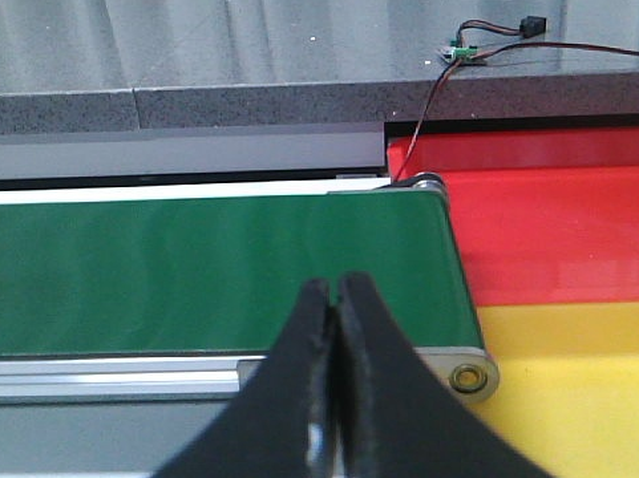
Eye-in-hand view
Which side of the frame should the arm head for if it wants to avoid the red tray @ (567,214): right or left? Left
Would it be wrong to say the part of the yellow tray @ (635,391) is in the right half of the picture? No
To hide the part of the red tray @ (567,214), which half of the photo should you cover, the right or left? Right
